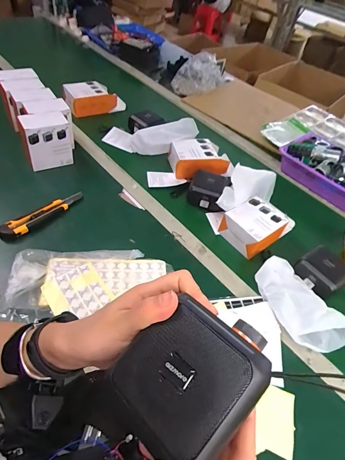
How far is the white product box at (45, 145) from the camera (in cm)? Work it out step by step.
Endpoints: (42, 113), (53, 168)
Actual size: about 13.9 cm
Size in pixels = sqrt((53 - 42)^2 + (168 - 113)^2) = 56 px
Focal length: about 290 px
Depth = focal length * actual size / size in pixels = 290 * 13.9 / 56 = 72.0 cm
